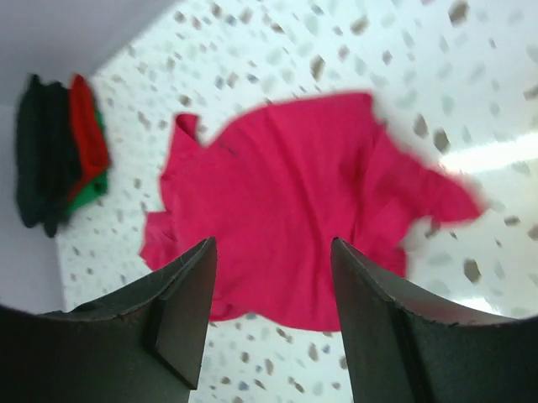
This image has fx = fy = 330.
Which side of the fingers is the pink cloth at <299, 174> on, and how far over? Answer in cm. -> 2.7 centimeters to the right
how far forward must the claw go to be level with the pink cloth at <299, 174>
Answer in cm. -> around 17.3 centimeters
